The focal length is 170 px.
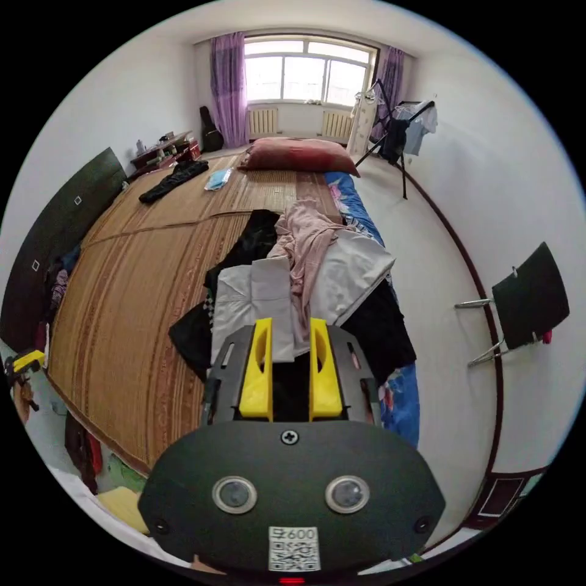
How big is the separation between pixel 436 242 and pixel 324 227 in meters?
1.861

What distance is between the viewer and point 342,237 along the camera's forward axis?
1.377ft

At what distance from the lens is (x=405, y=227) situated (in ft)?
4.818

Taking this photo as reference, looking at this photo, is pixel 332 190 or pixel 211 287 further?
pixel 332 190

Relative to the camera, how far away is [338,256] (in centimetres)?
37.8

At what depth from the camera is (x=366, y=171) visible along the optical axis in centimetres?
201.2

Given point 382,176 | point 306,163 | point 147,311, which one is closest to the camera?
point 147,311

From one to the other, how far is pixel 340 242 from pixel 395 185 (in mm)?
2548

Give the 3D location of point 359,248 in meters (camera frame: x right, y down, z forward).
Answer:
(0.180, -0.135, 0.411)

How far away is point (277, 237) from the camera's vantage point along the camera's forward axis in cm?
46.1

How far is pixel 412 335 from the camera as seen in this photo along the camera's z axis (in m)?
0.975

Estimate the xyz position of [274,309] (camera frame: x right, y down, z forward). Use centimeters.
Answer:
(-2.9, 1.7, 34.5)

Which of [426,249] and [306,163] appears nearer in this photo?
[306,163]

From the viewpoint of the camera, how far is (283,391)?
30.6 cm

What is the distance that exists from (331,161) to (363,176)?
1.777 metres

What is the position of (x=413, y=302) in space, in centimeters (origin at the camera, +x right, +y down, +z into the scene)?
(92.8, 1.4, 109.5)

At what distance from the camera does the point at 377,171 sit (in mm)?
2045

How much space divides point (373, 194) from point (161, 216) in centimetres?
214.3

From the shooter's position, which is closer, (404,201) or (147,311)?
(147,311)

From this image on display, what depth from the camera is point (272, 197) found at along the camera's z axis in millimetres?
596

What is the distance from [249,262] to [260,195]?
37.7 centimetres

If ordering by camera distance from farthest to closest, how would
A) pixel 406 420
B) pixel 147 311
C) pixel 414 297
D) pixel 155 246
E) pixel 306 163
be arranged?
pixel 414 297, pixel 306 163, pixel 155 246, pixel 147 311, pixel 406 420

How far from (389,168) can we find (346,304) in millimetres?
3388
